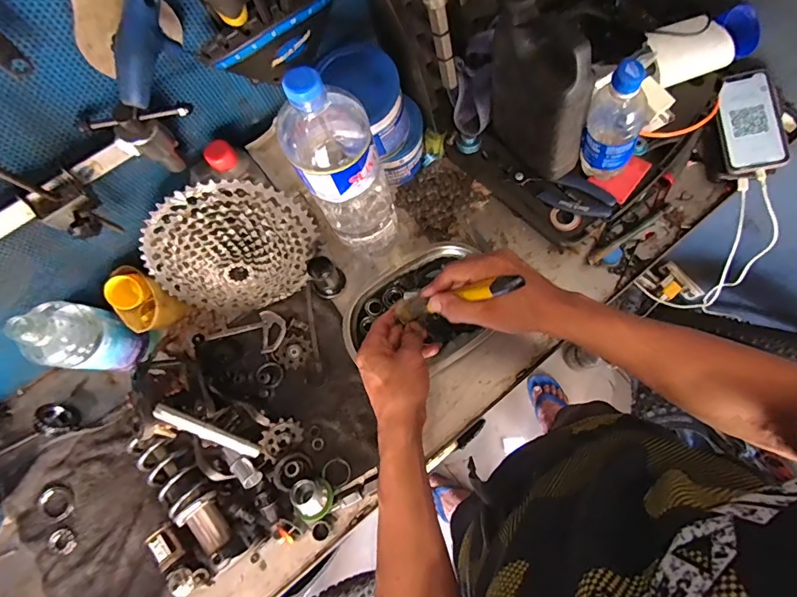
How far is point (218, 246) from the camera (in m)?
0.527
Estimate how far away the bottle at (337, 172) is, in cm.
51.8
